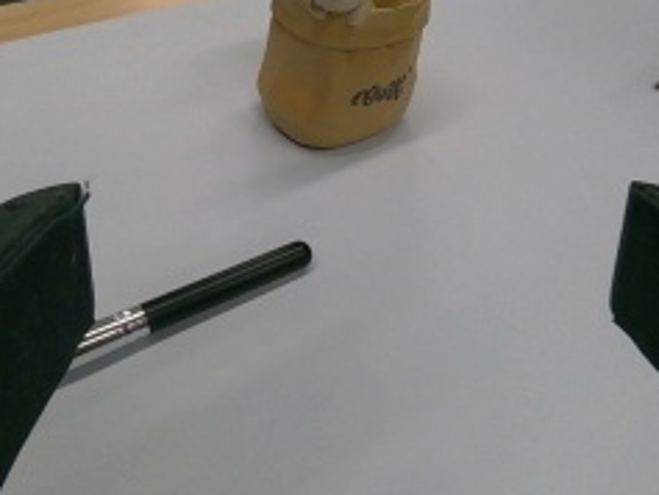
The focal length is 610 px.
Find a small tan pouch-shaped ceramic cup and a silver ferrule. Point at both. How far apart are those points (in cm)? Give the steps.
Small tan pouch-shaped ceramic cup: pixel (335, 82), depth ≈ 28.9 cm
Silver ferrule: pixel (123, 326), depth ≈ 21.9 cm
Offset in the image plane ≈ 12.9 cm
Depth offset = 28.9 − 21.9 = 7.0 cm
Distance = √(offset in the image plane² + depth offset²) = √(12.9² + 7.0²) = 14.7 cm
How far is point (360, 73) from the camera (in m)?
0.29
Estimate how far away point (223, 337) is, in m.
0.23
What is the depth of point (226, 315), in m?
0.24
